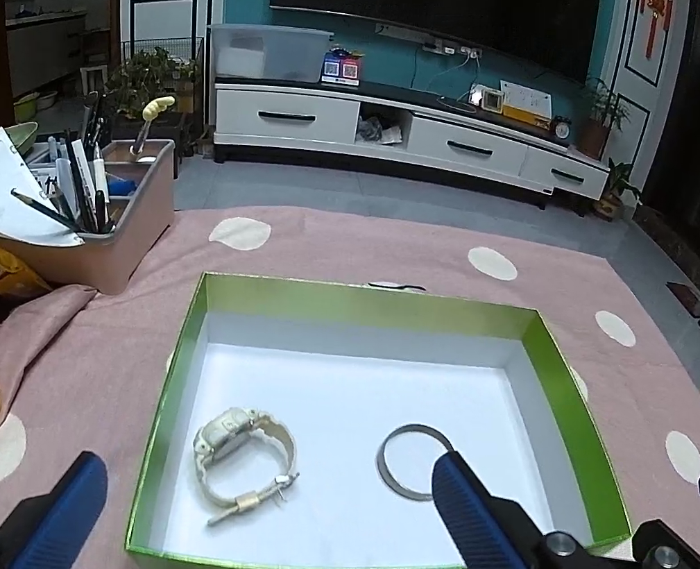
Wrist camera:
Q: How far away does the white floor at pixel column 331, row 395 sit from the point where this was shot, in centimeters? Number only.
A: 32
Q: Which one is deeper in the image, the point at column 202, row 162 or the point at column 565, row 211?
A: point at column 565, row 211
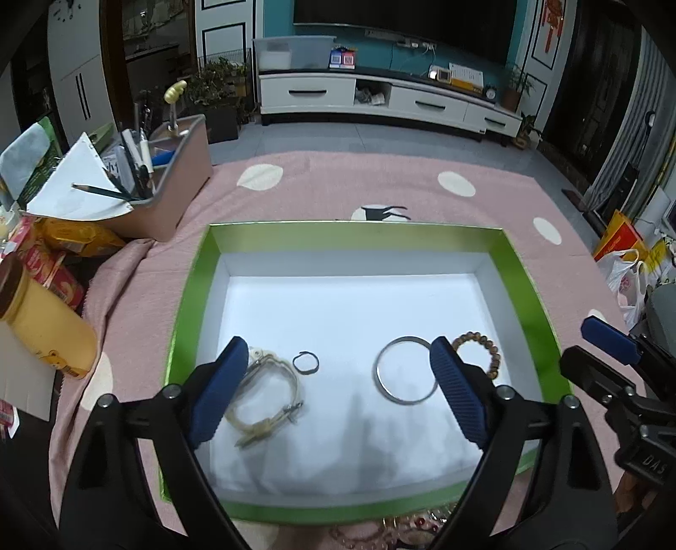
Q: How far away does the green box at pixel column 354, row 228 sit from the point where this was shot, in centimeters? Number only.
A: 21
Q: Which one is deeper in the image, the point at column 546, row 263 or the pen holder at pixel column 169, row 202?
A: point at column 546, row 263
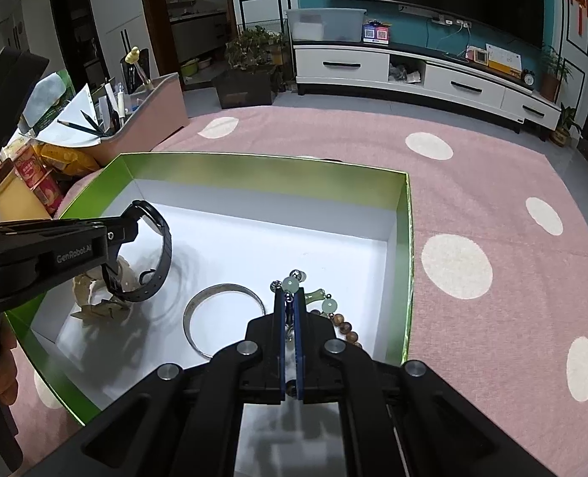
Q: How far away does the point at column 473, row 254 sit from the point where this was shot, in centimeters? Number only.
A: 20
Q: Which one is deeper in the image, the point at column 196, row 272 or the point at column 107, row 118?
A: point at column 107, row 118
